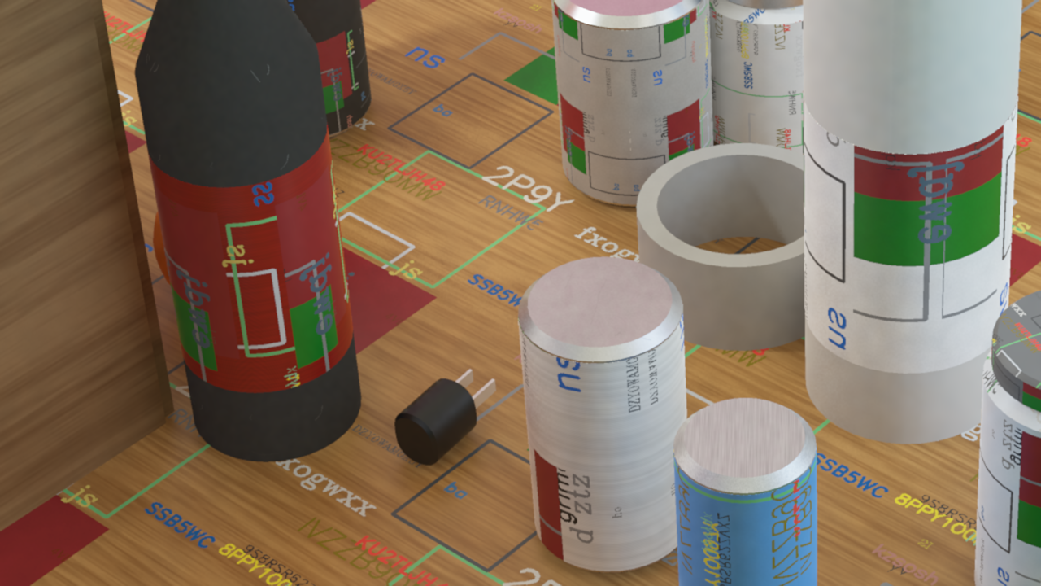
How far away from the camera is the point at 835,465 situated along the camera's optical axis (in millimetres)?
1308

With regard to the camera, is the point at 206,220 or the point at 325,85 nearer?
the point at 206,220

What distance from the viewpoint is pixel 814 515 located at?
1.137 m

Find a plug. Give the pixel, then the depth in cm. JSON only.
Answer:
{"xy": [439, 418], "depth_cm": 131.2}

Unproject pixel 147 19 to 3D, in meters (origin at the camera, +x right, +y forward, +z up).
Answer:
(-0.200, 1.623, 0.146)

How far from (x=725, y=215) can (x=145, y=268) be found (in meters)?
0.286

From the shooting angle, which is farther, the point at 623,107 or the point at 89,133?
the point at 623,107

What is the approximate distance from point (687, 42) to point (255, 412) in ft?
0.896

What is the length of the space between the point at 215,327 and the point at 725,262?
0.230 m

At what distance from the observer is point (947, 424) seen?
1.313m

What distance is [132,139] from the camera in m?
1.536

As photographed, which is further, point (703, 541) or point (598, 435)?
point (598, 435)

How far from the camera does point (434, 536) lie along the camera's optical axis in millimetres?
1289

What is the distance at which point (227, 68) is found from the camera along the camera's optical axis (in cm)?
121.4

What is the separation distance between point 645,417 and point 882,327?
5.03 inches

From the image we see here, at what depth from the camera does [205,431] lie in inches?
52.84

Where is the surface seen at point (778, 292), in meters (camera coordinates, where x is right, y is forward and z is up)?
(0.115, 1.355, 0.000)

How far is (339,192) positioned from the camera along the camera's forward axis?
148.9cm
